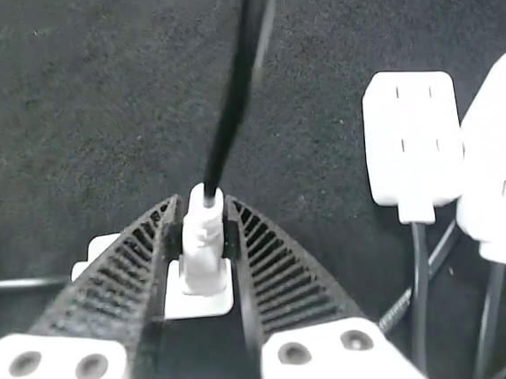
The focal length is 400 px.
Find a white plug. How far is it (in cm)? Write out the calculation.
Position in the image: (411, 126)
Opposite edges: (408, 72), (419, 222)
Size in the image = √((419 − 408)² + (222 − 72)²) = 150 px
True size ≈ 5.6 cm
Distance = focal length × true size ÷ size in the image = 400 × 5.6 ÷ 150 = 14.9 cm
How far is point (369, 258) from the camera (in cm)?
15.0
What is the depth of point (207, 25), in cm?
18.5
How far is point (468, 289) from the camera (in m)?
0.144
